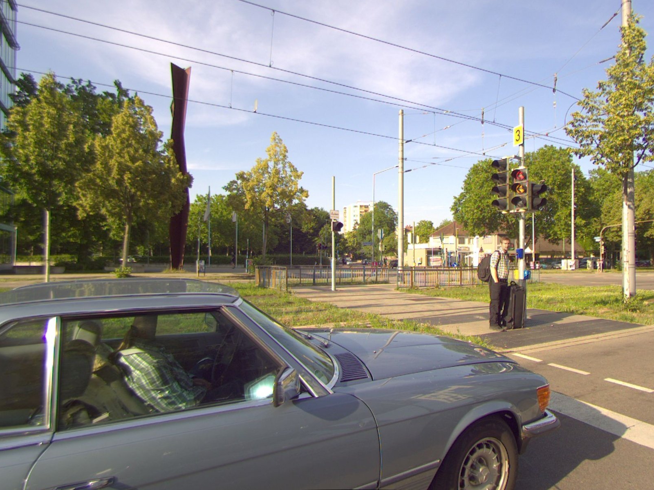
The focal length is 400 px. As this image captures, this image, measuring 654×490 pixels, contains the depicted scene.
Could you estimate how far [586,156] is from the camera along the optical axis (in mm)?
10070

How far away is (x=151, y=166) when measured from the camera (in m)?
26.5

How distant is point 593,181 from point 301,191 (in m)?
57.8

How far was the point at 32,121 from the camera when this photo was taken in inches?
475

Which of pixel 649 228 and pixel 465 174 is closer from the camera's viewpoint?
pixel 649 228

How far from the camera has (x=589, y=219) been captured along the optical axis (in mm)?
52926

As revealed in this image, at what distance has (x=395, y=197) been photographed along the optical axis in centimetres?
2173

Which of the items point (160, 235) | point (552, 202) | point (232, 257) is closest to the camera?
point (232, 257)

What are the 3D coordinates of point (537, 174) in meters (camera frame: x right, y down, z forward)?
(30.25, -9.66, 55.81)

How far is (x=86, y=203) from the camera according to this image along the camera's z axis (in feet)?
81.7

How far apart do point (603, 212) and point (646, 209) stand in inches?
184

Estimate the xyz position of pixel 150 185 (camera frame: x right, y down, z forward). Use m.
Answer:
(-11.30, -3.69, 26.76)

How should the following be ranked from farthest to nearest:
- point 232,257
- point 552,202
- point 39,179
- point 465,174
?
point 465,174, point 552,202, point 232,257, point 39,179

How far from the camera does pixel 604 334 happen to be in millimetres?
6856

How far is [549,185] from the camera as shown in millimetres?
54391

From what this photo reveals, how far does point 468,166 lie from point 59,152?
57199mm

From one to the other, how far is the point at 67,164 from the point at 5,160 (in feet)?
4.86

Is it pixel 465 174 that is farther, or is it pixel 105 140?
pixel 465 174

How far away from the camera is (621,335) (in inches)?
269

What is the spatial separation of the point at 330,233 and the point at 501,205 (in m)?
60.0

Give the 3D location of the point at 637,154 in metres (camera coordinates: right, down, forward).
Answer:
(8.12, -2.29, 10.00)

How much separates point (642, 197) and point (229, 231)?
187 feet

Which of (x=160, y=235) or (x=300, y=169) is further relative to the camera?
(x=160, y=235)
